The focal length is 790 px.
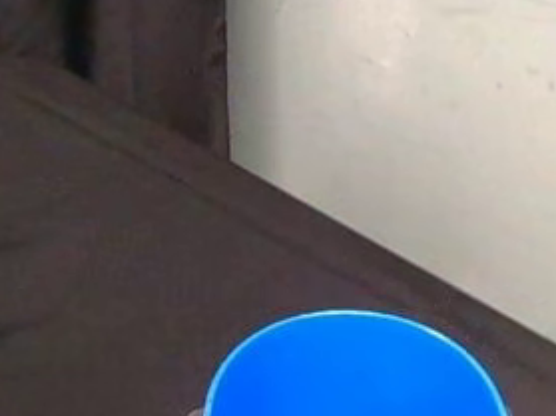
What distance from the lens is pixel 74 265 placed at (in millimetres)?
499

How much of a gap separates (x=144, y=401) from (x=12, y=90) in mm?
457

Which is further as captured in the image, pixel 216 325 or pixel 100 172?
pixel 100 172

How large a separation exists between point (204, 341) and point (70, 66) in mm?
546

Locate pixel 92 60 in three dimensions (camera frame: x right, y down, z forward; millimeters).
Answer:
(-209, -165, 907)

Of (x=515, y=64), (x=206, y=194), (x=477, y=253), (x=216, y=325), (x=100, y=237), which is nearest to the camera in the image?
(x=216, y=325)

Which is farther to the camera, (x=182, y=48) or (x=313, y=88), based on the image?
(x=313, y=88)

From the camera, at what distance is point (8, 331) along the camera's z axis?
1.436 feet

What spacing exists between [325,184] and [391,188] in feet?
0.370

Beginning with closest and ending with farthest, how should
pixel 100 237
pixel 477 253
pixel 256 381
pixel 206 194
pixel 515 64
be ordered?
pixel 256 381, pixel 100 237, pixel 206 194, pixel 515 64, pixel 477 253

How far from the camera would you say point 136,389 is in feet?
1.314

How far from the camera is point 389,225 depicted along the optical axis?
0.909 m

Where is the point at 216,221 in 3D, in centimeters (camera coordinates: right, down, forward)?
(-4.3, 1.0, 55.3)

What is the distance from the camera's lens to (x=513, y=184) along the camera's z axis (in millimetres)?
756

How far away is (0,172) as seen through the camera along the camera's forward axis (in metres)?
0.608

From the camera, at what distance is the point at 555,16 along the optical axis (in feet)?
2.216

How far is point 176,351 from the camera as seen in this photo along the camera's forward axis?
428 millimetres

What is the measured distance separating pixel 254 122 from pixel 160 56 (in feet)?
0.701

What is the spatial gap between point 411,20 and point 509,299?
301 mm

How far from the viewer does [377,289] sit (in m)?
0.485

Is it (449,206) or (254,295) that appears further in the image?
(449,206)

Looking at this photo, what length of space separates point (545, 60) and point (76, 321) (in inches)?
18.44

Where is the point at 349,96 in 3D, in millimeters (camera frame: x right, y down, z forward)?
(82, -125, 903)
